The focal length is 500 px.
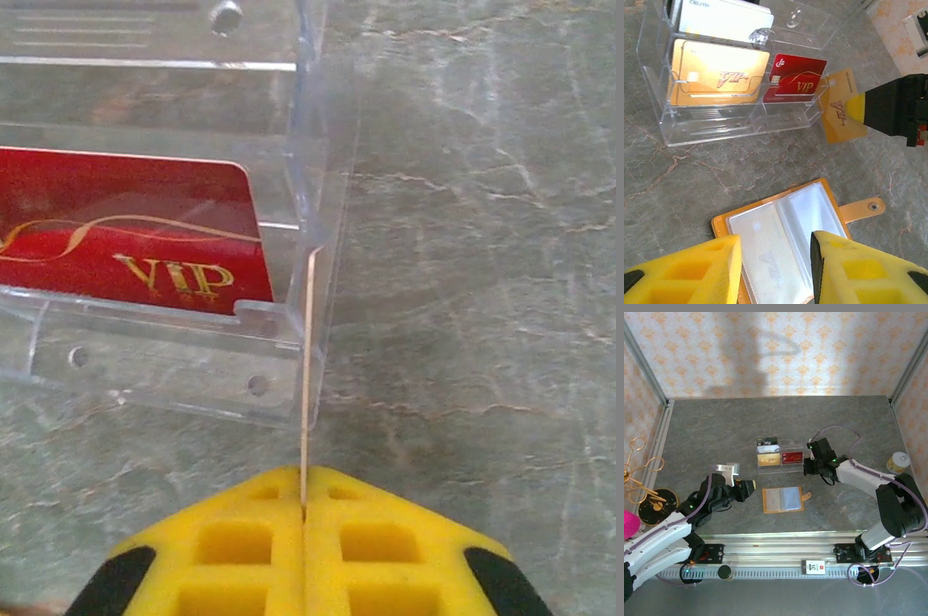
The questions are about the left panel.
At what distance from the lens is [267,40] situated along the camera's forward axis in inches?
6.69

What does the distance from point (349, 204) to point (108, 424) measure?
10.5 cm

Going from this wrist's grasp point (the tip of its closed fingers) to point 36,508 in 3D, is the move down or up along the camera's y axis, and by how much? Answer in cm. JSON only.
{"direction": "down", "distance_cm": 3.1}

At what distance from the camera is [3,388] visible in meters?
0.171

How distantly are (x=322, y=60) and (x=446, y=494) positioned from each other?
0.142 meters

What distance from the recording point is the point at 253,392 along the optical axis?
15.6cm

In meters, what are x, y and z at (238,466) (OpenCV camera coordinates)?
(-0.021, 0.049, 0.154)

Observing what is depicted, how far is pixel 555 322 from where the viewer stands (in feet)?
0.472

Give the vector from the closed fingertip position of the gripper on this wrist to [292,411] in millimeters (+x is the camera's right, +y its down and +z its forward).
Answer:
(-5, -3, 60)

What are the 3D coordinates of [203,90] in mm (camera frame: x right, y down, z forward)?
(-36, -75, 172)

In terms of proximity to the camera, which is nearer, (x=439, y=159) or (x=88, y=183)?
(x=88, y=183)

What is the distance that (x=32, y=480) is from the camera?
165 millimetres

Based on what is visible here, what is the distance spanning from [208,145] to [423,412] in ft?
0.362

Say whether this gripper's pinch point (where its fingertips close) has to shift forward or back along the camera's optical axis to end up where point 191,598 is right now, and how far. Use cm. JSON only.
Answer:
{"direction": "back", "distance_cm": 3.4}

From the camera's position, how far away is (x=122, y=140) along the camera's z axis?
174 mm

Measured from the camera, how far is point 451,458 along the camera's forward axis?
0.472ft

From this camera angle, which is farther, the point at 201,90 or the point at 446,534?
the point at 201,90

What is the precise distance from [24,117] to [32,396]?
10.2 cm

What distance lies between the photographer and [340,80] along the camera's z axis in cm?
16.4

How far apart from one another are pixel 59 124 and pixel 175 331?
9.0 centimetres

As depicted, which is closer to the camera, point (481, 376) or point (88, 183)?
point (88, 183)

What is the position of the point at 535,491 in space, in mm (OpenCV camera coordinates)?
(63, 51, 139)

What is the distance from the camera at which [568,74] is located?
15.2cm

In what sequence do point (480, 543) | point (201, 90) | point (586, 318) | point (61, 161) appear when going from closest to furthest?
point (480, 543) → point (61, 161) → point (586, 318) → point (201, 90)

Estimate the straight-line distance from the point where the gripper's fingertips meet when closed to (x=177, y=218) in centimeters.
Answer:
6.0

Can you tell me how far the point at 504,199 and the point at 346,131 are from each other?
0.054 metres

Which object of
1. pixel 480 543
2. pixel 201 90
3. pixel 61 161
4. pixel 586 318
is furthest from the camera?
pixel 201 90
